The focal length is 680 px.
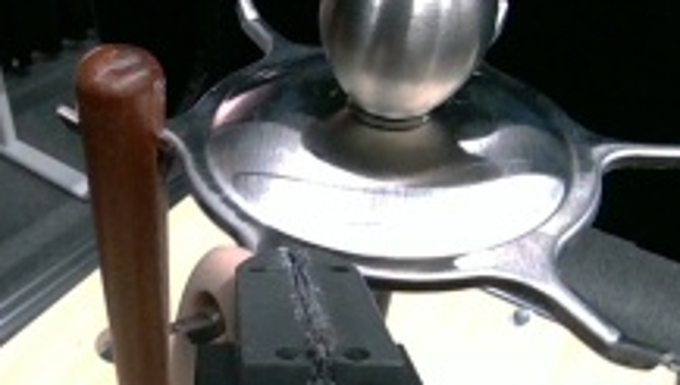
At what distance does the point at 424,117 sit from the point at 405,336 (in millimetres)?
512

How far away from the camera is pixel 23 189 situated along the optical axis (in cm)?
178.9

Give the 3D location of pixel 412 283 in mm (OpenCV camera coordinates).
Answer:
(13, 17, 127)

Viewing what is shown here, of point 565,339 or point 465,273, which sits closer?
point 465,273

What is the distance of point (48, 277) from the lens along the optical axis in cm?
154.1

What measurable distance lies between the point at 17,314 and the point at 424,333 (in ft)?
3.758

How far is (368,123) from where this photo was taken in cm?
14.3

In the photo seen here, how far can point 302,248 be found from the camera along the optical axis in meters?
0.127

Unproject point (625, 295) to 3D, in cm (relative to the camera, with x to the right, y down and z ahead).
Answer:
(63.7, 24.0, 164.1)

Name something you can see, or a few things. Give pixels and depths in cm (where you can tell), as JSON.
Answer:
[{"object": "reddish wooden handle", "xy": [126, 226]}, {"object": "egg-shaped knob", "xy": [408, 4], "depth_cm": 12.1}]

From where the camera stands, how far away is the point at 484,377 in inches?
23.78

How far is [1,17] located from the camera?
218.9cm

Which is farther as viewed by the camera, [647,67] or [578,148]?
[647,67]

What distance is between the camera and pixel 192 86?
1.778 meters

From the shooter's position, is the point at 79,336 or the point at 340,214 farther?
the point at 79,336

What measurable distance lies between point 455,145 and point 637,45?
1.278m

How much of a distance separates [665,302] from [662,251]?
0.198 meters

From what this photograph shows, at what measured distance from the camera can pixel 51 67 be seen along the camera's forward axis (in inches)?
92.54
